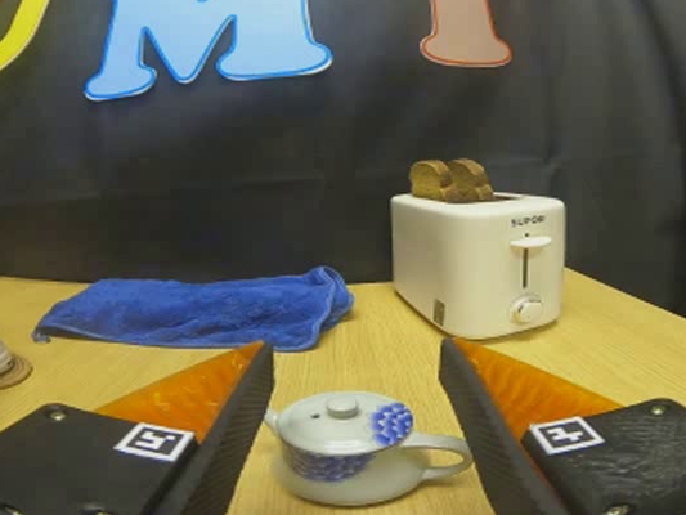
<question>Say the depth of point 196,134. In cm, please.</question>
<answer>46.8 cm.</answer>
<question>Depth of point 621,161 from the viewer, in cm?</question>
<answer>49.2 cm.</answer>
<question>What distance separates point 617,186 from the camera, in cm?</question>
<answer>50.6 cm.</answer>
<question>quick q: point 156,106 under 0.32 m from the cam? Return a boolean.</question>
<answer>False</answer>
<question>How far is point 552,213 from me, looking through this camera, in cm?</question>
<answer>34.6 cm.</answer>
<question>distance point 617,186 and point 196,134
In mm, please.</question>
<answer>657 mm.</answer>
